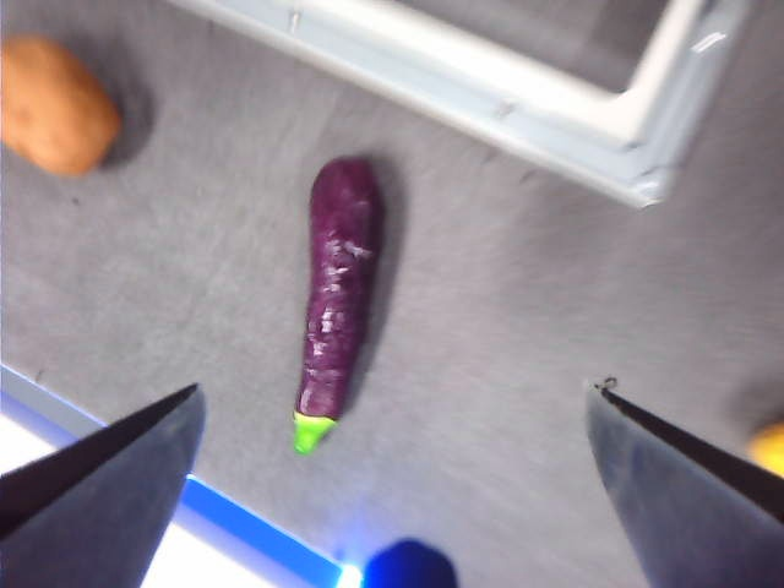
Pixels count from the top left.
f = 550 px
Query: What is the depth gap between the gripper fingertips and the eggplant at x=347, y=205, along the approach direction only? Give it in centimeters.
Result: ~17.8 centimeters
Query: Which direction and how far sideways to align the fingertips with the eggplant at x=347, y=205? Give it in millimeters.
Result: 29 millimeters left
